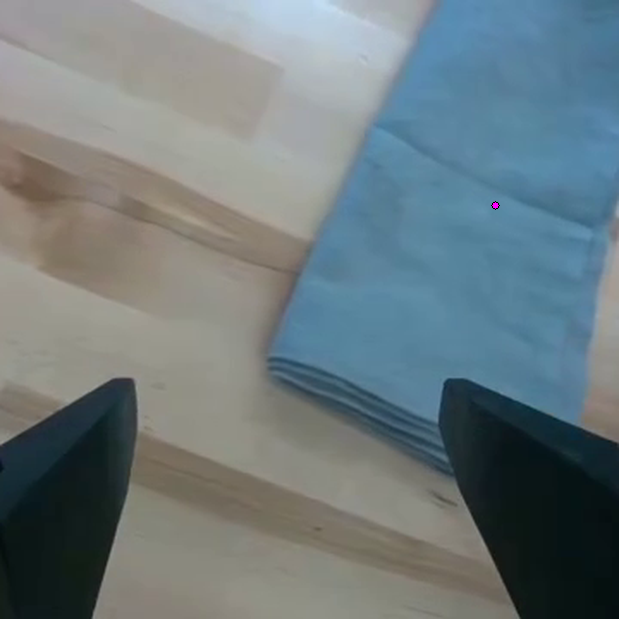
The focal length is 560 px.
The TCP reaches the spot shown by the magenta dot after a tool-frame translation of four inches right, zero inches up and six inches forward.
